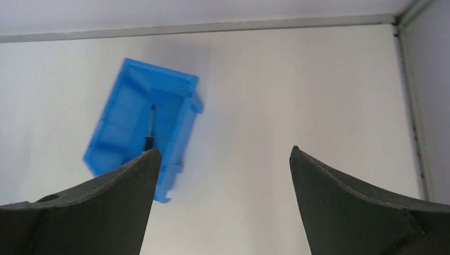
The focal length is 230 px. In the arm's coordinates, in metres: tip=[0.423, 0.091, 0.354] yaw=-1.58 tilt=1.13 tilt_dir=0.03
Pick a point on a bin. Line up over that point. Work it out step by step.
Bin: pixel (119, 122)
Where the gripper would land: (241, 172)
Error right in the picture: about -0.242 m
Error up in the picture: about 0.098 m
Picture right, in the arm's axes = (cos(yaw), sin(yaw)) = (cos(-1.58), sin(-1.58)) = (-0.009, -1.000)
Picture up, in the arm's axes = (-sin(yaw), cos(yaw)) = (1.000, -0.009)
Move = error right * picture right + error up * picture up = -0.242 * (-0.009, -1.000) + 0.098 * (1.000, -0.009) = (0.100, 0.241) m
Target = tip + move = (0.423, 0.091) + (0.100, 0.241) = (0.523, 0.332) m
Length of the move = sqrt(0.100^2 + 0.241^2) = 0.261 m
Lined up to begin with (within 0.02 m)? 0.261 >= 0.02, so no
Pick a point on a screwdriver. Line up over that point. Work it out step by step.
Screwdriver: pixel (150, 130)
Where the gripper would land: (241, 172)
Error right in the picture: about -0.201 m
Error up in the picture: about 0.094 m
Picture right, in the arm's axes = (cos(yaw), sin(yaw)) = (cos(-1.58), sin(-1.58)) = (-0.009, -1.000)
Picture up, in the arm's axes = (-sin(yaw), cos(yaw)) = (1.000, -0.009)
Move = error right * picture right + error up * picture up = -0.201 * (-0.009, -1.000) + 0.094 * (1.000, -0.009) = (0.096, 0.200) m
Target = tip + move = (0.423, 0.091) + (0.096, 0.200) = (0.519, 0.291) m
Length of the move = sqrt(0.096^2 + 0.200^2) = 0.222 m
Lined up to begin with (within 0.02 m)? 0.222 >= 0.02, so no
